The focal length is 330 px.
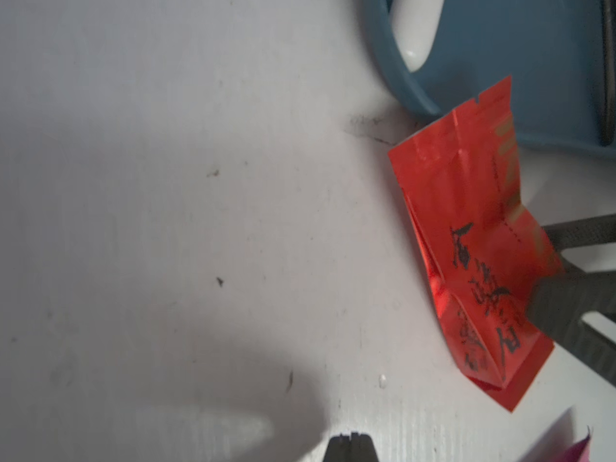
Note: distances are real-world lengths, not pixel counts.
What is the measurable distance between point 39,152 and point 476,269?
0.444 ft

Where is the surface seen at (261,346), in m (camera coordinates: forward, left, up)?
(0.095, 0.013, -0.032)

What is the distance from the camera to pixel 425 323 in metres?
0.124

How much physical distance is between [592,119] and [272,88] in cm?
19.4

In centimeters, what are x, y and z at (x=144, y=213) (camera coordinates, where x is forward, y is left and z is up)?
(8.3, 4.0, 0.4)

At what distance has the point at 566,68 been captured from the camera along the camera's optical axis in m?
0.170

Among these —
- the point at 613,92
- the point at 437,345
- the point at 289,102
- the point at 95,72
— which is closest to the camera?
the point at 95,72

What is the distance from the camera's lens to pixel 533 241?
0.131 metres

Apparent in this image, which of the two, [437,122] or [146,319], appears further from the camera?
[437,122]

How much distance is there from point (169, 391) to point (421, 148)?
10.1 centimetres

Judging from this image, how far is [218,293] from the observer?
0.090m

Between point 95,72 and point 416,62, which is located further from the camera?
point 416,62

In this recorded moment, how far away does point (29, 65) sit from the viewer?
74 mm

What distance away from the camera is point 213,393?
0.088 m

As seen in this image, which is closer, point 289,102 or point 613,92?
point 289,102

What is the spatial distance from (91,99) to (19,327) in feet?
0.163

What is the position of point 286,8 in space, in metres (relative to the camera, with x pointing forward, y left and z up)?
(0.101, 0.006, 0.062)

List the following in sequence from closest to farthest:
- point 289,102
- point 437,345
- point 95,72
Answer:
point 95,72 → point 289,102 → point 437,345

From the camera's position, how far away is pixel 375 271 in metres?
0.113

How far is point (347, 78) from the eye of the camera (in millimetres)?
110

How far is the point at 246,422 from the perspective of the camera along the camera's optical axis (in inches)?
3.62

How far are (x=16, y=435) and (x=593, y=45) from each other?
0.944 ft

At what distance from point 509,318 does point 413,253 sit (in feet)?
0.152
